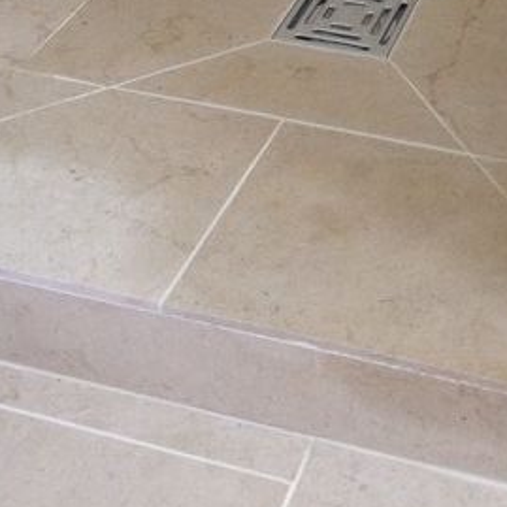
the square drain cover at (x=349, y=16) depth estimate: 194.3 cm
